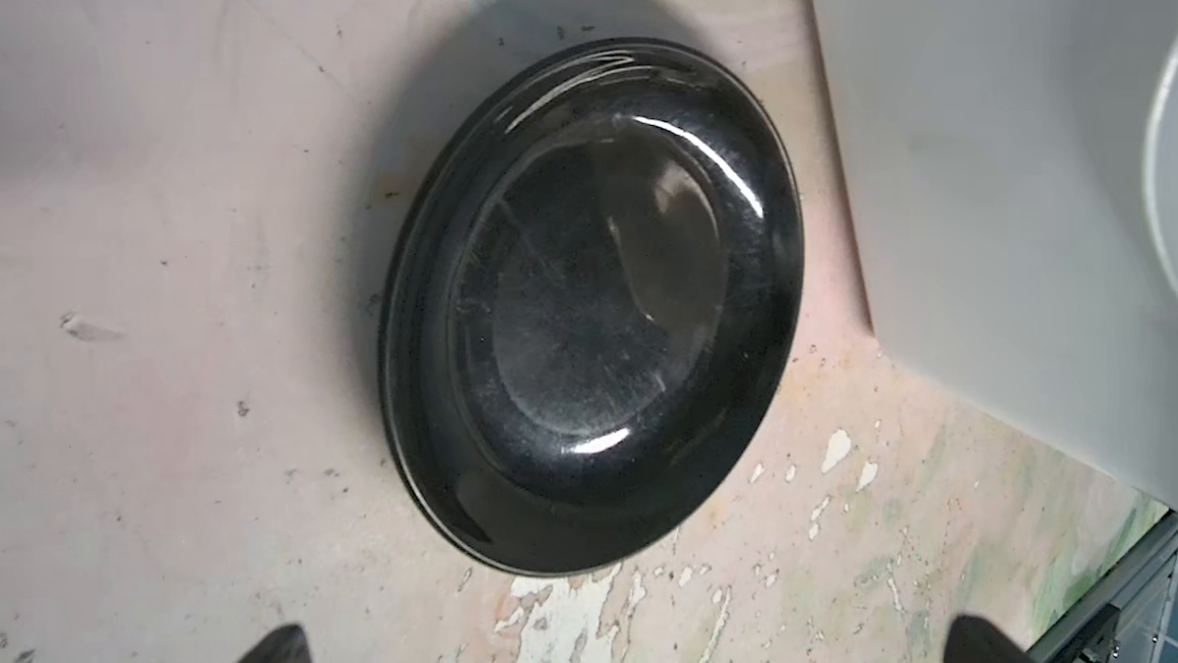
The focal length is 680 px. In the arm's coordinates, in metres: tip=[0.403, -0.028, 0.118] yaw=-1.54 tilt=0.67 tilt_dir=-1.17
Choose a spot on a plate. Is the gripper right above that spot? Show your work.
Plate: at (593, 317)
Going straight down, the gripper lands at: (397, 412)
Offset right in the image ≈ 0.063 m
Offset up in the image ≈ 0.006 m
Image right, in the arm's axes = (cos(yaw), sin(yaw)) = (cos(-1.54), sin(-1.54)) = (0.031, -1.000)
Image up, in the arm's axes = (-sin(yaw), cos(yaw)) = (1.000, 0.031)
Move = offset right × image right + offset up × image up = 0.063 × (0.031, -1.000) + 0.006 × (1.000, 0.031) = (0.008, -0.063) m
New position = tip + move = (0.403, -0.028) + (0.008, -0.063) = (0.411, -0.091) m
Distance to move = √(0.008² + (-0.063)²) = 0.064 m
Lined up (within 0.02 m)? 0.064 ≥ 0.02, so no
